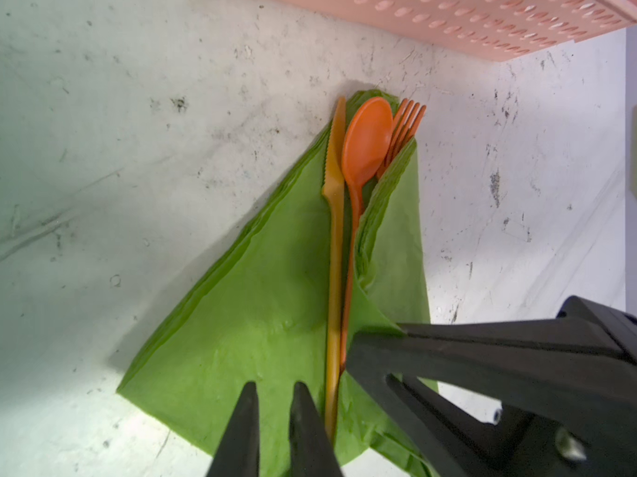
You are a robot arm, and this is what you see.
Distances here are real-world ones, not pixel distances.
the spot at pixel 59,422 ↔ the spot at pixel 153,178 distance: 9.1 cm
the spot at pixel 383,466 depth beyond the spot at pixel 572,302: 7.0 cm
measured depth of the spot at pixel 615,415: 8.9 cm
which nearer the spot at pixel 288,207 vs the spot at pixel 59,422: the spot at pixel 59,422
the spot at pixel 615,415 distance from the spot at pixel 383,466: 15.8 cm
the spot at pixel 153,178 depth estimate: 12.0 cm
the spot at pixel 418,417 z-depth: 11.8 cm
